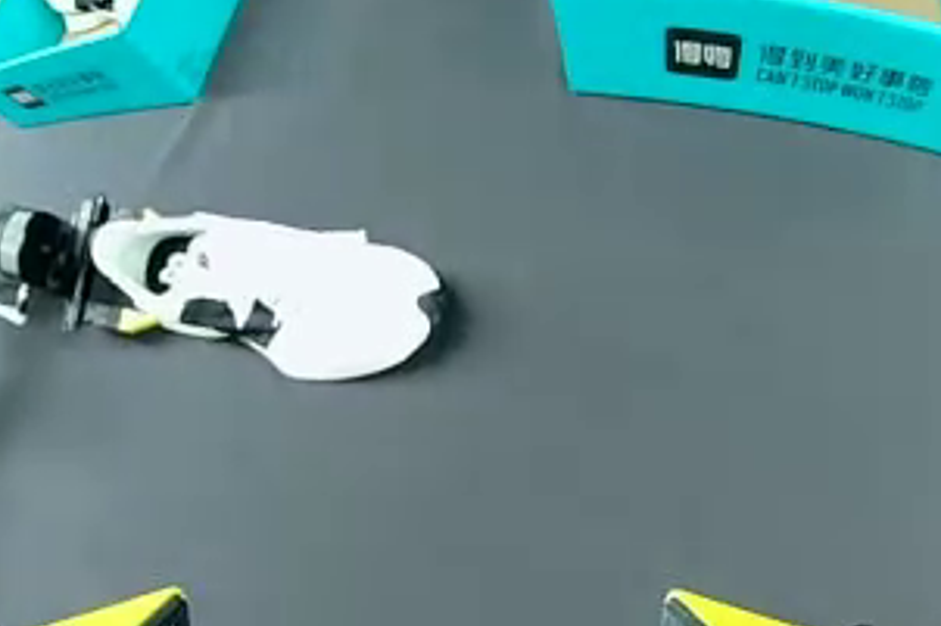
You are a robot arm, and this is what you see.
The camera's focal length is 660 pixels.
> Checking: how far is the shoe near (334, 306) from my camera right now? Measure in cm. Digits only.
46.8
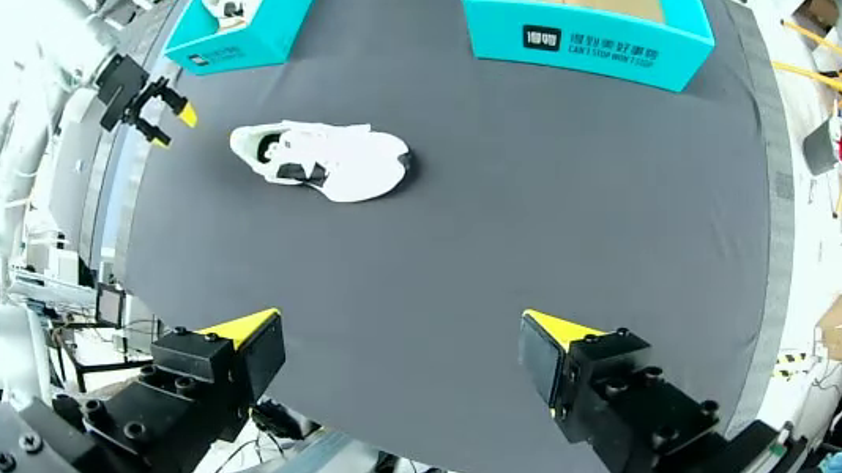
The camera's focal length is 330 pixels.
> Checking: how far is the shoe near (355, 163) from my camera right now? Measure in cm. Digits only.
46.6
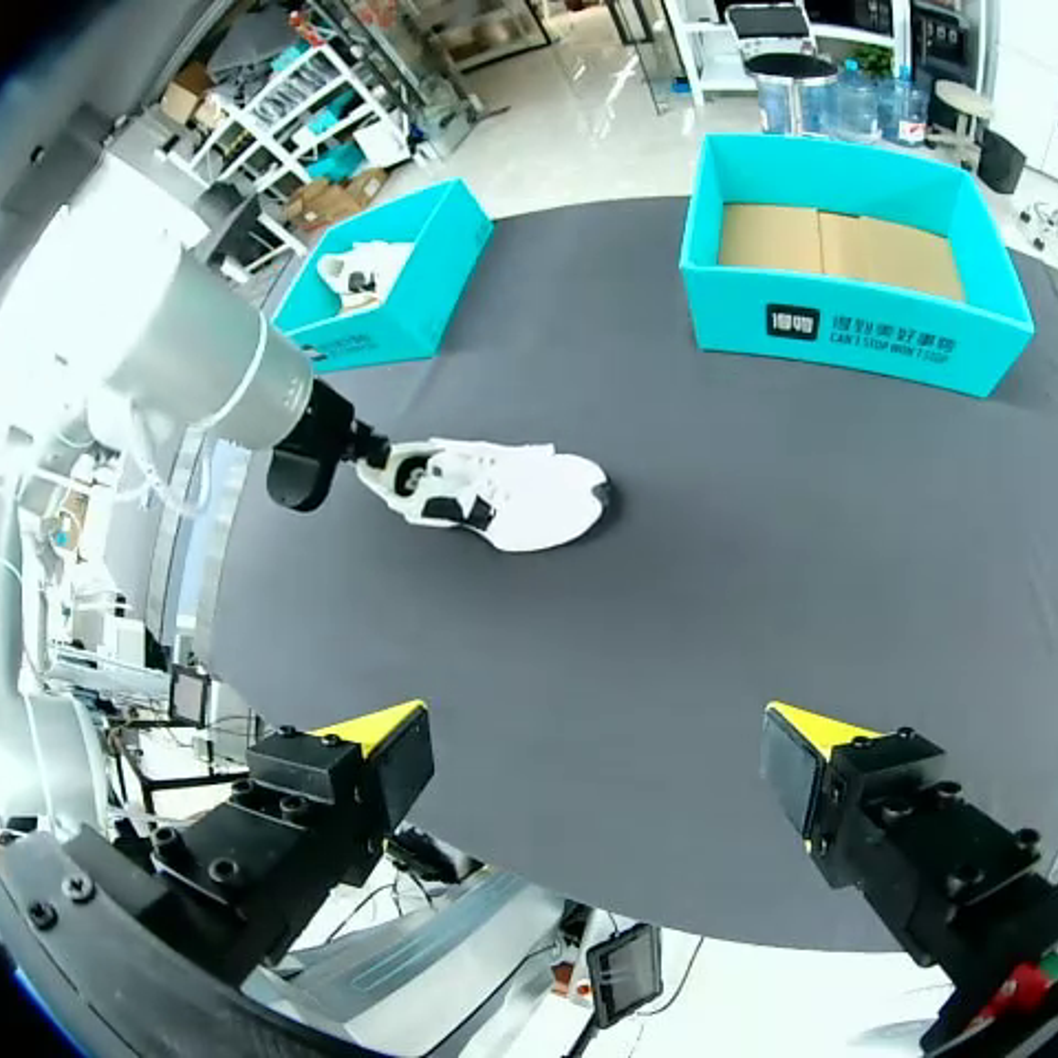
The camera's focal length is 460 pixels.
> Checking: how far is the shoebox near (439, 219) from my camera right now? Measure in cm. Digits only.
55.9
